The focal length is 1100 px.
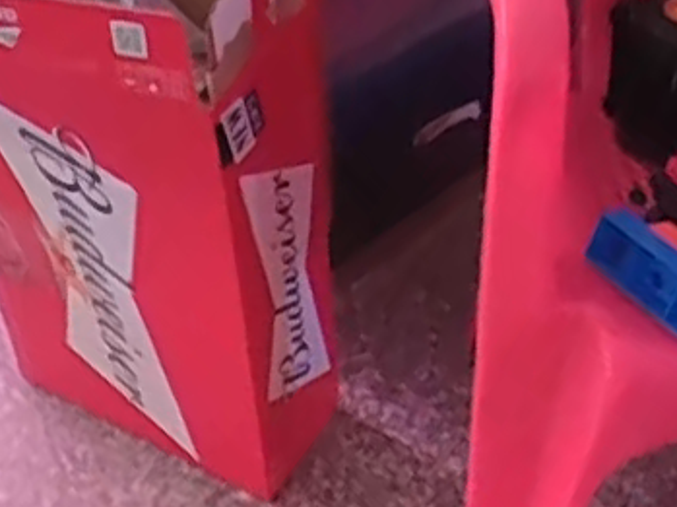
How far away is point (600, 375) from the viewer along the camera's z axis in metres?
0.603

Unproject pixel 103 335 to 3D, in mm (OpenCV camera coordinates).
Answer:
(-187, 65, 867)

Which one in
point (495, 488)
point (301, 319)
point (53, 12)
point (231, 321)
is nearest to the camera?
point (53, 12)

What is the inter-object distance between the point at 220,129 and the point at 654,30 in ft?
0.891

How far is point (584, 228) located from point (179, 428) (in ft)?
1.394

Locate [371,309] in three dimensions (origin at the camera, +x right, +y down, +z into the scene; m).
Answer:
(0.032, 0.054, 1.070)

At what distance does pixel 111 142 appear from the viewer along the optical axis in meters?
0.672

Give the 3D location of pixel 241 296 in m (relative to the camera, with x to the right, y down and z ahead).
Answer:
(-0.066, 0.029, 0.744)

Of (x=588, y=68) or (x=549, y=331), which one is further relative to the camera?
(x=588, y=68)

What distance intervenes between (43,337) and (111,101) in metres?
0.362

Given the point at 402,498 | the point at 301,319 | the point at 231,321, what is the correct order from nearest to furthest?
the point at 231,321
the point at 301,319
the point at 402,498

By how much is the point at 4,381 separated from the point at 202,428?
0.240 m

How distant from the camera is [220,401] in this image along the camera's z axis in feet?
2.783

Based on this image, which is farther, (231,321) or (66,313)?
(66,313)

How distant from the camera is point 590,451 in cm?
62.2

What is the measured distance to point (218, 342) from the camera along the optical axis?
0.790 meters

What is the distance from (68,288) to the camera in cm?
84.7

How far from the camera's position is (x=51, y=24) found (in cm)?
60.5

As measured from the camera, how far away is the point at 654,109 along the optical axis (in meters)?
0.721

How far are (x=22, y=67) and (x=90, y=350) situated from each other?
0.326 metres

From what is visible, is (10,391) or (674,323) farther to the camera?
(10,391)

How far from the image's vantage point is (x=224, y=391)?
2.736 feet

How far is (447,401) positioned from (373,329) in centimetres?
10.1
